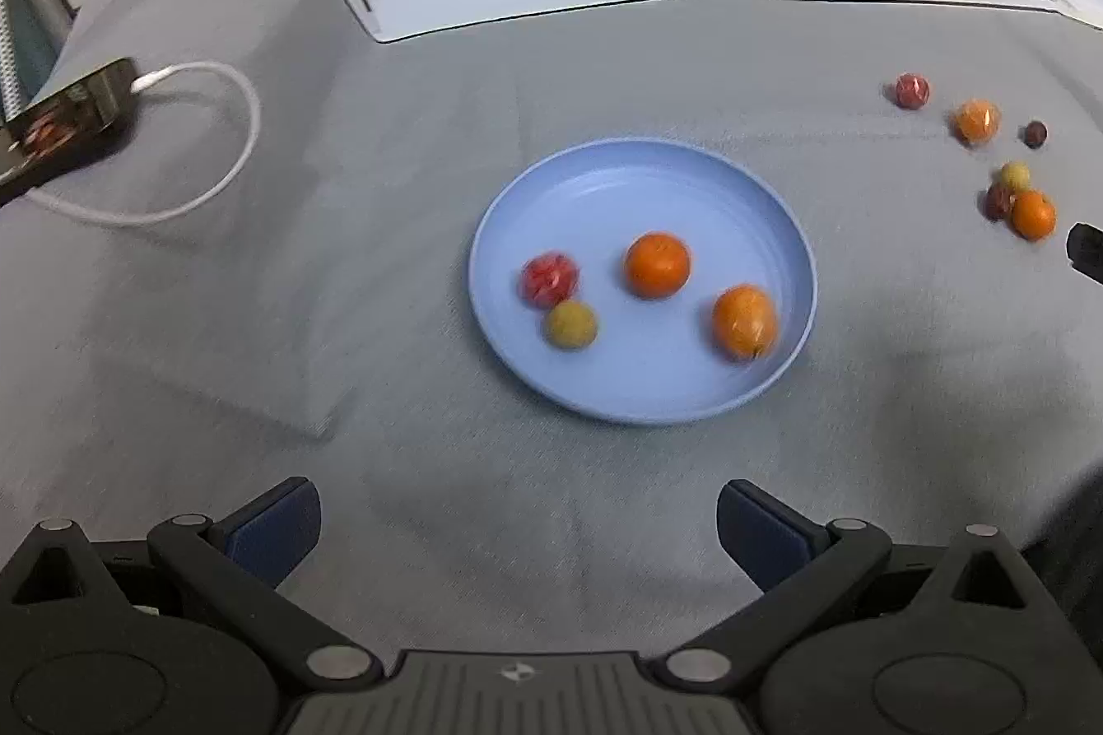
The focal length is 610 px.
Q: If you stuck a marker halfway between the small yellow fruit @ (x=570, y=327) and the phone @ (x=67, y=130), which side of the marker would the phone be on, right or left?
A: left
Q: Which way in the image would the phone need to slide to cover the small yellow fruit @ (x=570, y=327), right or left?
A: right
